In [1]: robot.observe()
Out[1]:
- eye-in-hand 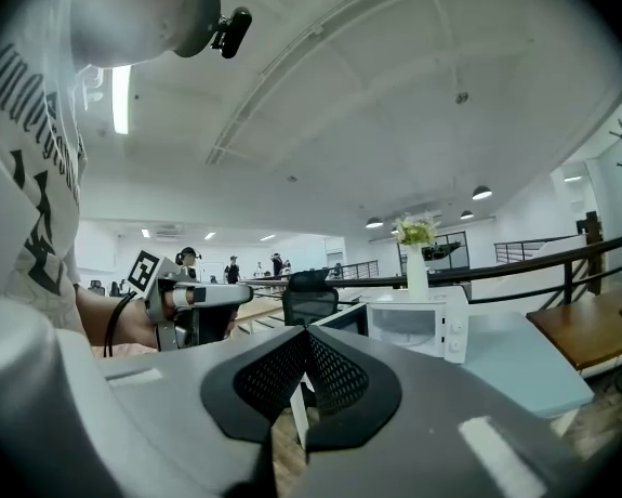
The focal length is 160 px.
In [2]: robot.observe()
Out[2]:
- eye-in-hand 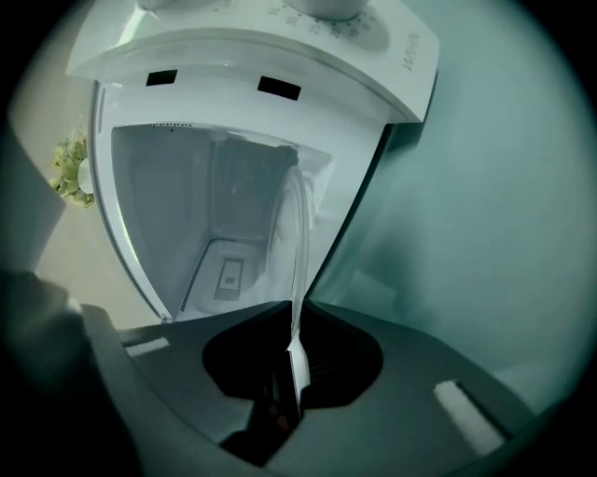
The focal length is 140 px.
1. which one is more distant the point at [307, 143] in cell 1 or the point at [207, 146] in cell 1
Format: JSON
{"estimate": "point at [307, 143] in cell 1"}
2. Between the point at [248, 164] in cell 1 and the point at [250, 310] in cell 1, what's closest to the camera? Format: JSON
{"estimate": "point at [250, 310] in cell 1"}
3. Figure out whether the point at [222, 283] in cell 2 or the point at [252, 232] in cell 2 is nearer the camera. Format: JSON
{"estimate": "point at [222, 283] in cell 2"}
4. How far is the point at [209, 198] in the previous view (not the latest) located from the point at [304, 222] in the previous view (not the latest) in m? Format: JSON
{"estimate_m": 2.38}
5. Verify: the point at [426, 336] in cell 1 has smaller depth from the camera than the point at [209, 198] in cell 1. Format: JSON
{"estimate": true}
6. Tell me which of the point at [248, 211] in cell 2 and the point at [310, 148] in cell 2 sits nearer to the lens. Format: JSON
{"estimate": "point at [310, 148] in cell 2"}
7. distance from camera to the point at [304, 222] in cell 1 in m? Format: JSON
{"estimate_m": 4.35}
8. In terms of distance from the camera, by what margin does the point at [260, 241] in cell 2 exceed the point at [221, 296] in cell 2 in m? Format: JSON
{"estimate_m": 0.17}
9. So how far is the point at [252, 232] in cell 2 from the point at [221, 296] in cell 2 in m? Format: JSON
{"estimate_m": 0.21}
